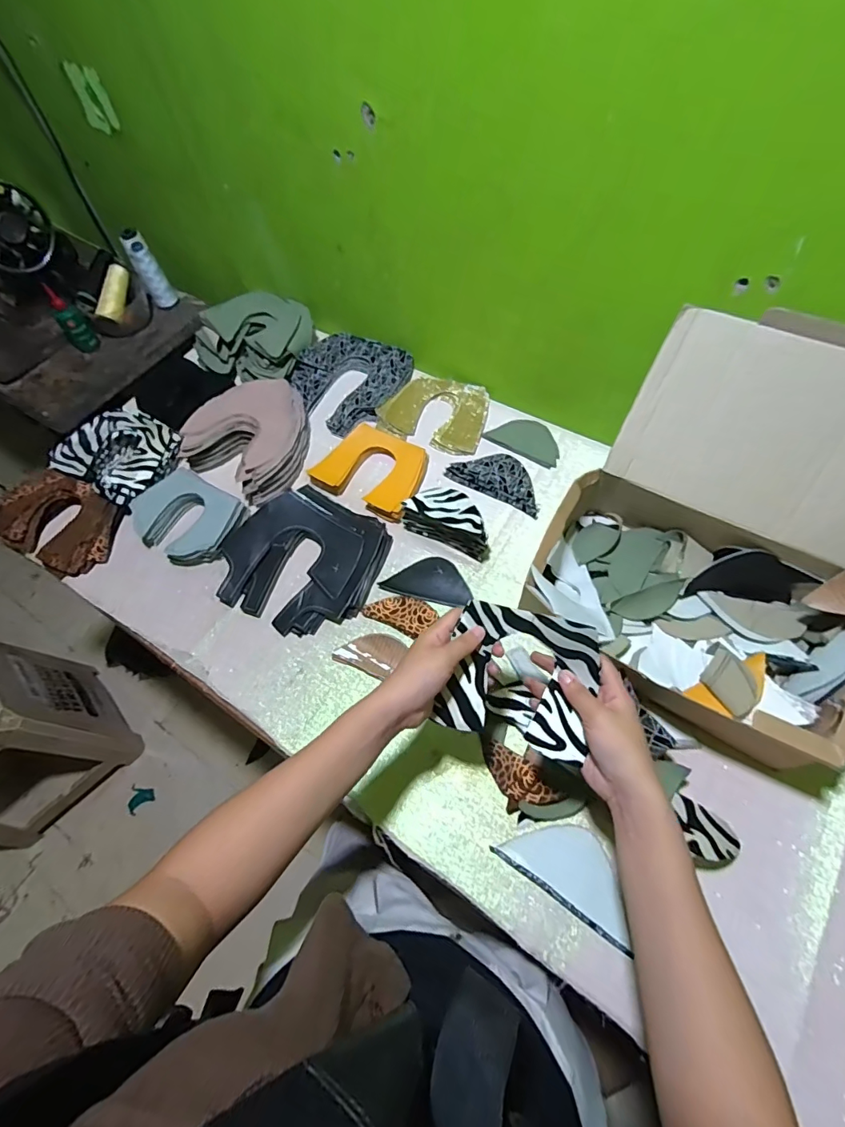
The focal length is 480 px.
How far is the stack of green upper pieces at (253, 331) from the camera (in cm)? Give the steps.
Edges: (195, 336), (314, 336)
Actual size ≈ 20.7 cm
Apparent size = 314 − 195 = 119 px
Depth = focal length × actual size ÷ apparent size = 480 × 20.7 ÷ 119 = 83.5 cm
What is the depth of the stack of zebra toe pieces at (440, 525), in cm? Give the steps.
Edges: (402, 508), (489, 547)
Actual size ≈ 13.0 cm
Apparent size = √((489 − 402)² + (547 − 508)²) = 95 px
Depth = focal length × actual size ÷ apparent size = 480 × 13.0 ÷ 95 = 65.7 cm
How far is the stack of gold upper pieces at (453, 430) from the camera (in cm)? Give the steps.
Edges: (381, 407), (483, 432)
Actual size ≈ 16.9 cm
Apparent size = √((483 − 381)² + (432 − 407)²) = 105 px
Depth = focal length × actual size ÷ apparent size = 480 × 16.9 ÷ 105 = 77.3 cm
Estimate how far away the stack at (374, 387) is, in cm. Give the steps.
Edges: (407, 352), (331, 433)
Actual size ≈ 18.9 cm
Apparent size = √((407 − 331)² + (433 − 352)²) = 111 px
Depth = focal length × actual size ÷ apparent size = 480 × 18.9 ÷ 111 = 81.7 cm
